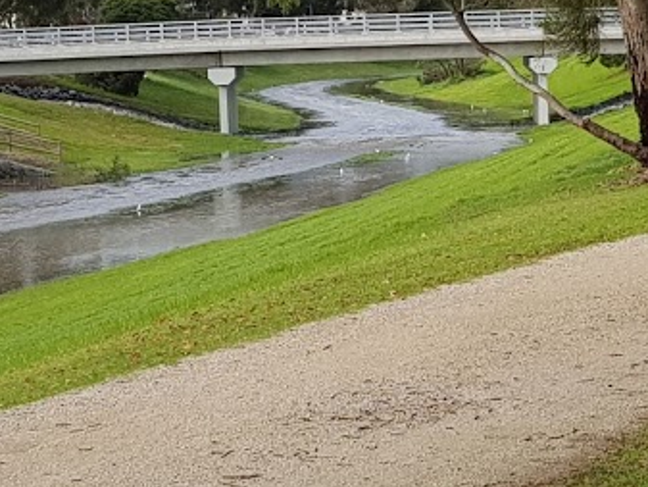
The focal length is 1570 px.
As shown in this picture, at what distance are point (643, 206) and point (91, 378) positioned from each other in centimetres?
929

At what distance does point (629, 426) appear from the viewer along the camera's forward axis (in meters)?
9.36

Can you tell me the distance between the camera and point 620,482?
825 centimetres

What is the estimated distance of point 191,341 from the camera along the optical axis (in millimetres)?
14490

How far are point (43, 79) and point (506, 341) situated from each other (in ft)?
229

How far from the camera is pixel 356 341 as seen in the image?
13038mm

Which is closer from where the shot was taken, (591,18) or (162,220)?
(591,18)

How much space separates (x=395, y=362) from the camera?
1195cm

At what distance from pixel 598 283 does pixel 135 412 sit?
522cm

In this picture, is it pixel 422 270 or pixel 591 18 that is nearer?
pixel 422 270

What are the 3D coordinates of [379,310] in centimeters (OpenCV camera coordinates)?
(53, 63, 1463)

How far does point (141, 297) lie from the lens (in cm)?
2249

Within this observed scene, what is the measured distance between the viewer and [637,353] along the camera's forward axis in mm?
11371

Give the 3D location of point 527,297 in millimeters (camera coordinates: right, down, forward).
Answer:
(1878, 497, 14344)

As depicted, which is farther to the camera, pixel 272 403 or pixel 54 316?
pixel 54 316

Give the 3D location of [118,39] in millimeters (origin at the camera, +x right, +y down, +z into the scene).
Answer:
(-9297, -9275, 71848)

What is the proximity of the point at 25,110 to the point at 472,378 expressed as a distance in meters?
54.5

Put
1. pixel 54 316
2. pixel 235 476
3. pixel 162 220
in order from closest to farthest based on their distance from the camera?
pixel 235 476 < pixel 54 316 < pixel 162 220

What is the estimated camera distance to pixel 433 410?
10282 millimetres

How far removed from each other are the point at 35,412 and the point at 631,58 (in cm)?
1512

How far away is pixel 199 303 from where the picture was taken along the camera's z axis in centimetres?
1958

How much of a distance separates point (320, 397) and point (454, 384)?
948mm

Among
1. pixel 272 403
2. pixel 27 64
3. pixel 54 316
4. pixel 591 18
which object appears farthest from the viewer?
pixel 27 64
